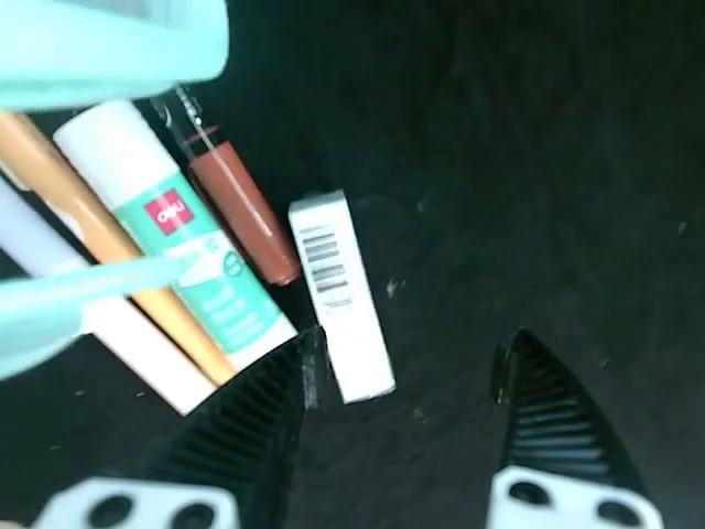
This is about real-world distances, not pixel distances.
> How far is it from pixel 35,256 over to pixel 133,423? Tell me briefly.
They're about 6.9 centimetres apart.
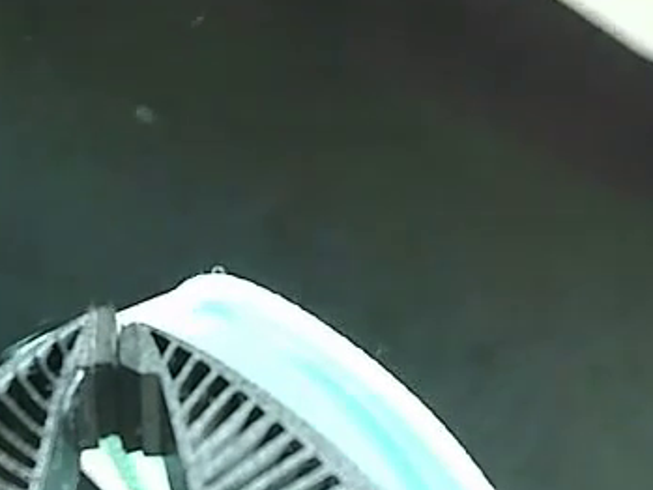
> How far is it from pixel 507,459 over to pixel 4,475? Tell me briefly.
They're about 22.7 centimetres apart.
